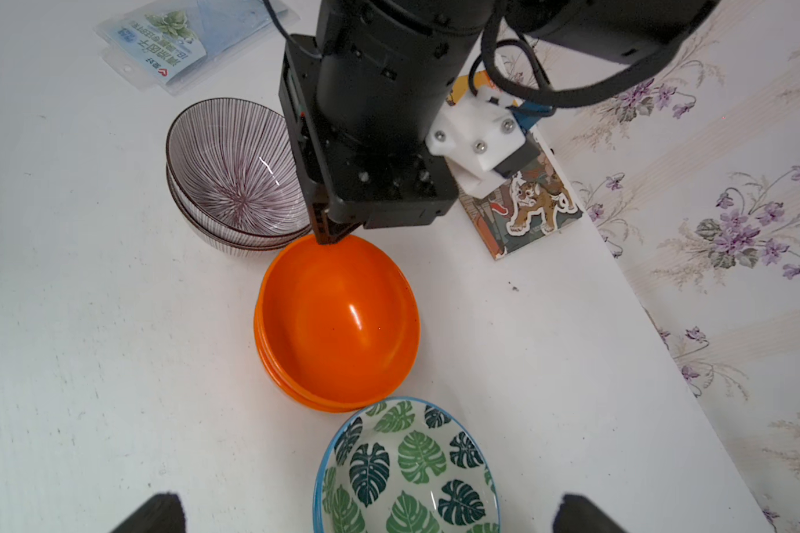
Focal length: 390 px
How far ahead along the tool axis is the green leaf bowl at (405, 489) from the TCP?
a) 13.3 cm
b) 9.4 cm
a)
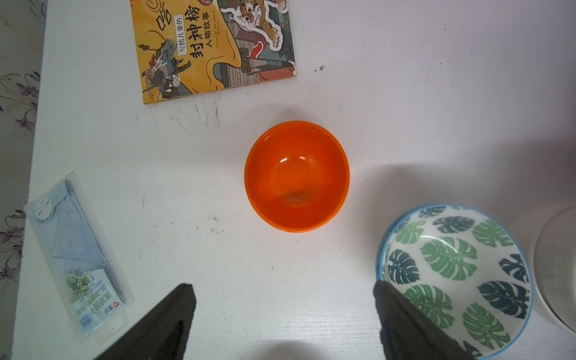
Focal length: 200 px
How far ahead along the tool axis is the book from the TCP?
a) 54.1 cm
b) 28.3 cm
b)
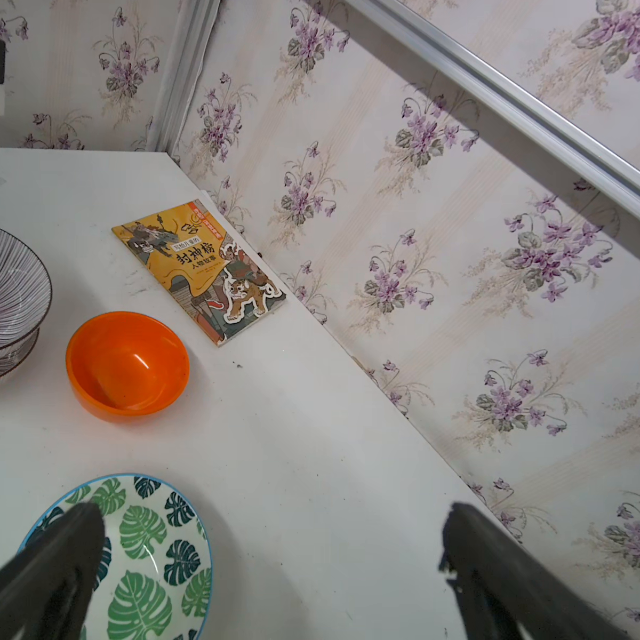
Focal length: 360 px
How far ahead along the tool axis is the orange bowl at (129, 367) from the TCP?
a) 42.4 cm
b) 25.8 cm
b)
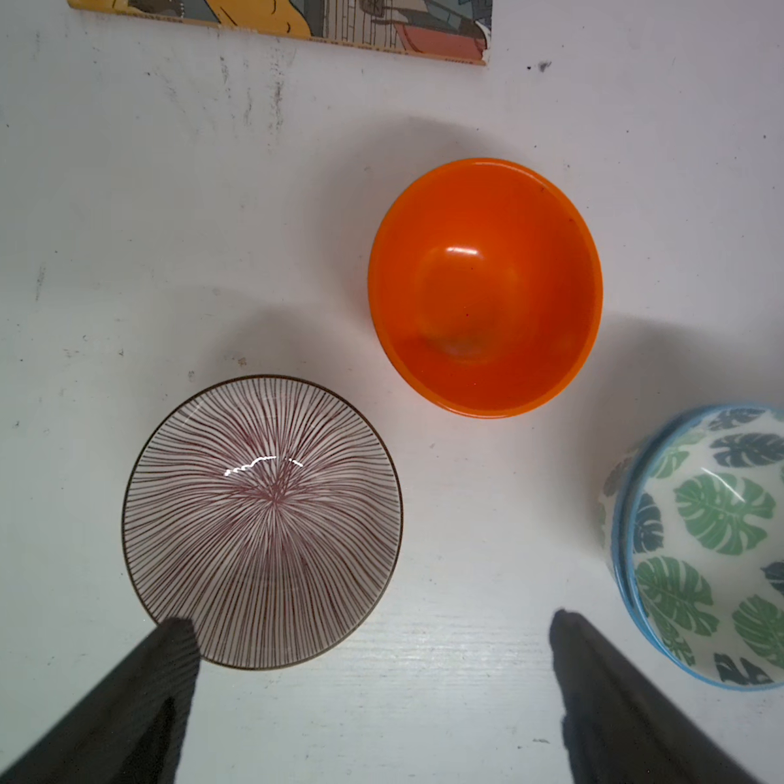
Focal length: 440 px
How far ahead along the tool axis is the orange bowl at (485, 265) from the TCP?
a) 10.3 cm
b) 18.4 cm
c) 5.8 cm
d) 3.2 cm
b)
